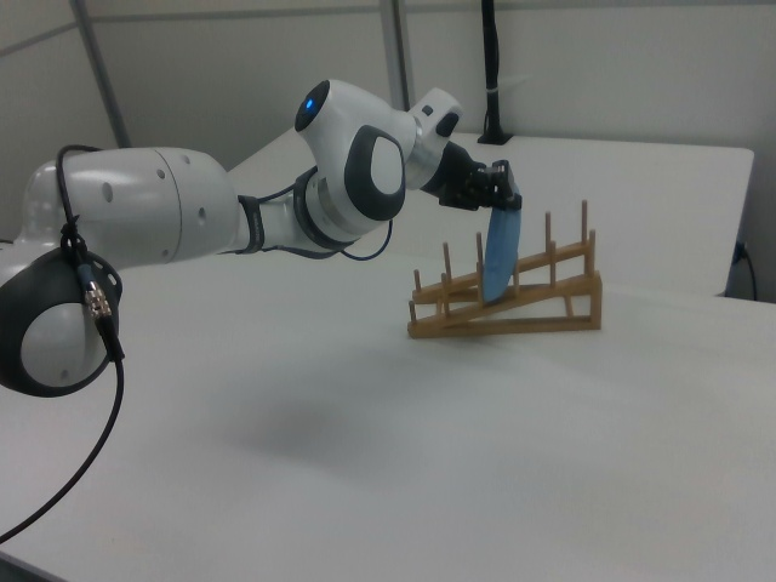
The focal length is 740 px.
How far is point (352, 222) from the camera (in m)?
0.845
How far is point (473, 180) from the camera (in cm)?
98.5
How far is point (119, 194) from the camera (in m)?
0.626
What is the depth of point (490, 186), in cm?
101.9
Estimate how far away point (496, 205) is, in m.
1.055
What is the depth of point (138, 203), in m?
0.635
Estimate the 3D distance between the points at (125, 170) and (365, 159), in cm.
27.9
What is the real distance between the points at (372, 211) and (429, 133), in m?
0.146
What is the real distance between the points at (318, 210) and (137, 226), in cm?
26.1
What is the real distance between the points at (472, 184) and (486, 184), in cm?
2.0
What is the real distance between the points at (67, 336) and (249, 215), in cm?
32.4
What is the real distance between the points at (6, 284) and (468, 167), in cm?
58.8
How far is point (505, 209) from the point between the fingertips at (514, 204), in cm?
1.8
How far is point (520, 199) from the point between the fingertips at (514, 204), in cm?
2.2
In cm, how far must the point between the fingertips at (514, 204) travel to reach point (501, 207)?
2.4
